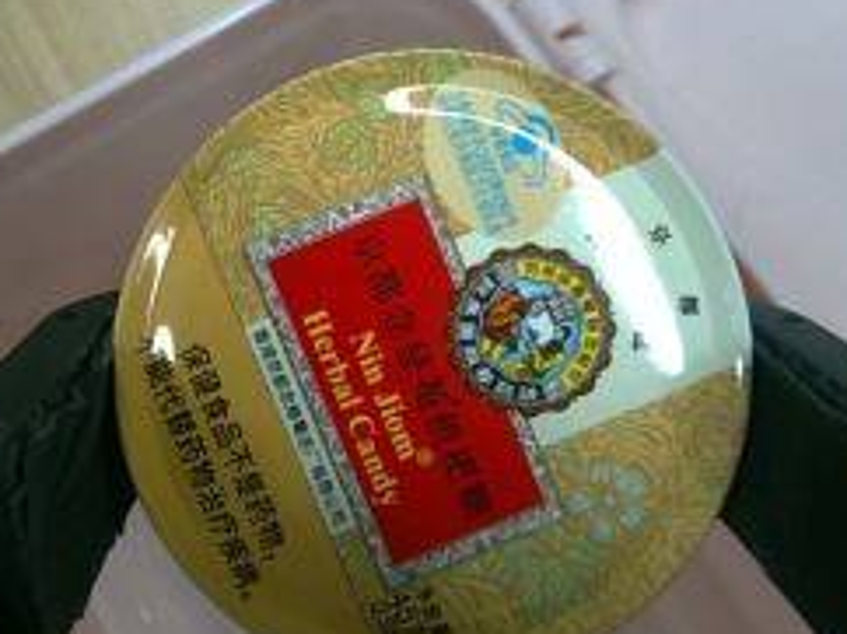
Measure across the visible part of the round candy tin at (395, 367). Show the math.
Physical size ≈ 6.4 cm
Edge pixels: (120, 367), (747, 367)
Size in pixels = 747 − 120 = 627 px
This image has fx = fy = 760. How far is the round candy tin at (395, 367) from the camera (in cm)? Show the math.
Distance from the camera = focal length × physical size / size in pixels = 760 × 6.4 / 627 = 7.8 cm
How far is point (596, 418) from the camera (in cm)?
7.6
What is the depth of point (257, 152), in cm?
7.7
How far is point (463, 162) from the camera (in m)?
0.076
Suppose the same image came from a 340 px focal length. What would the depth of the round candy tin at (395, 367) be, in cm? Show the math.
Distance from the camera = focal length × physical size / size in pixels = 340 × 6.4 / 627 = 3.5 cm
